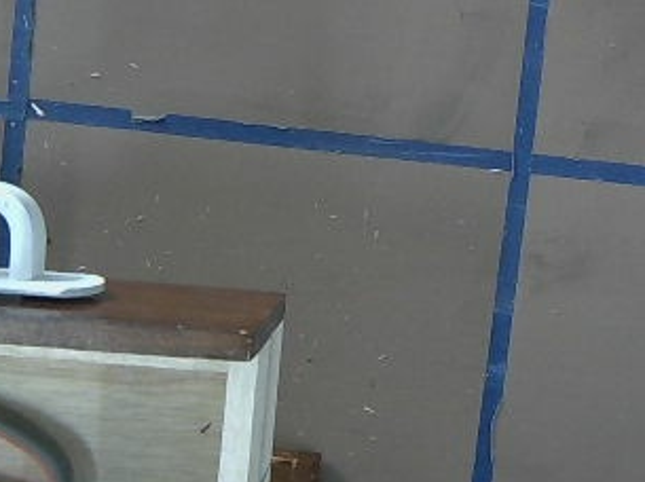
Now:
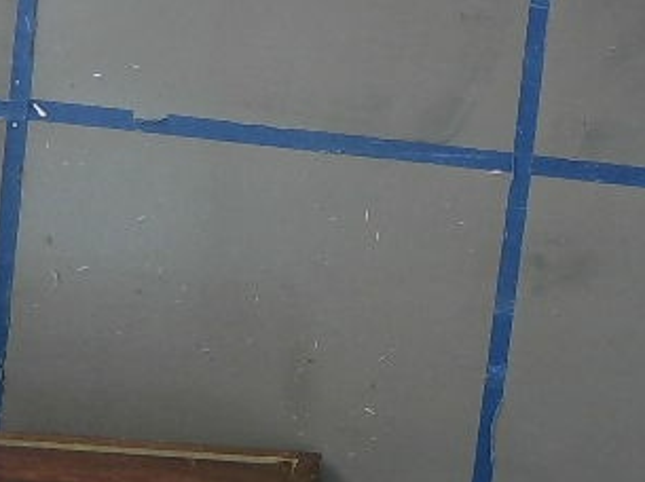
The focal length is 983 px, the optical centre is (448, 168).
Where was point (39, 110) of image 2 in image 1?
[37, 110]
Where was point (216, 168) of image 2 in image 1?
[215, 167]
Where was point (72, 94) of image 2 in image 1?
[71, 93]
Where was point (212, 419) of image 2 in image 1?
hidden
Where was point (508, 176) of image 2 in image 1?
[508, 175]
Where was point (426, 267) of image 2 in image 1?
[425, 266]
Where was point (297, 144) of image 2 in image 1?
[296, 143]
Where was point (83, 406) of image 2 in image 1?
hidden
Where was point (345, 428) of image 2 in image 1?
[345, 427]
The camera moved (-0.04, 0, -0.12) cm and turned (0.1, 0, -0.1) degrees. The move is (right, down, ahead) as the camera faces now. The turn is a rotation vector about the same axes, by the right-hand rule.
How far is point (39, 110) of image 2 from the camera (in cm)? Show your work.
In image 1: (37, 110)
Lens distortion: small
Corrected for the turn = (37, 110) rotated by (-0.1, 0, 0.1) degrees = (37, 111)
Parallax in x = 37 − 39 = -2 px, too small to triangulate
Depth by eye ≈ 47.2 cm
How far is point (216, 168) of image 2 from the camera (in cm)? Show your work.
In image 1: (215, 167)
Lens distortion: small
Corrected for the turn = (215, 167) rotated by (-0.1, 0, 0.1) degrees = (215, 168)
Parallax in x = 215 − 216 = -1 px, too small to triangulate
Depth by eye ≈ 47.7 cm
